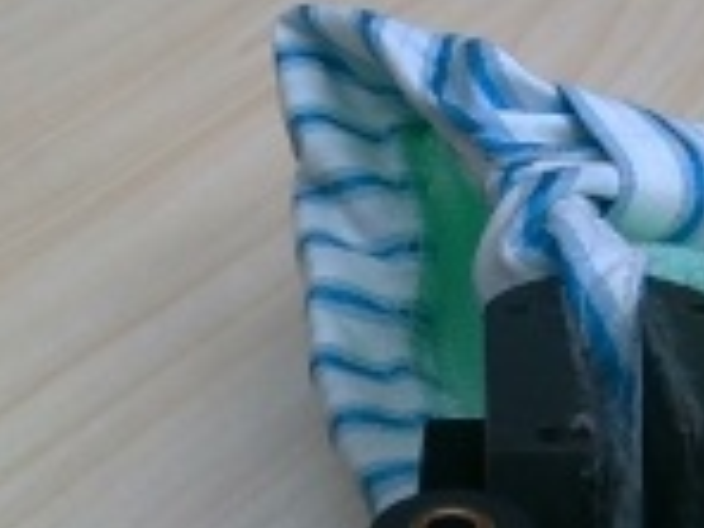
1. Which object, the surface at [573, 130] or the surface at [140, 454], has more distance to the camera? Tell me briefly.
My answer is the surface at [140, 454].
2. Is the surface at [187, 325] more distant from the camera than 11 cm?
yes
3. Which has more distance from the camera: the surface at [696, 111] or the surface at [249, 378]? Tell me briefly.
The surface at [696, 111] is further away.
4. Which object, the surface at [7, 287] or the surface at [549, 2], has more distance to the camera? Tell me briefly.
That's the surface at [549, 2].
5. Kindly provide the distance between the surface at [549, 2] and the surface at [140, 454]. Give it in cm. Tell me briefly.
approx 18.4 cm
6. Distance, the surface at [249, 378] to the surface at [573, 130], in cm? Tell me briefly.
Best guess: 12.9 cm.
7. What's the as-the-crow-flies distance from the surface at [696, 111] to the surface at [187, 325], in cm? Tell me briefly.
Straight line: 15.2 cm.
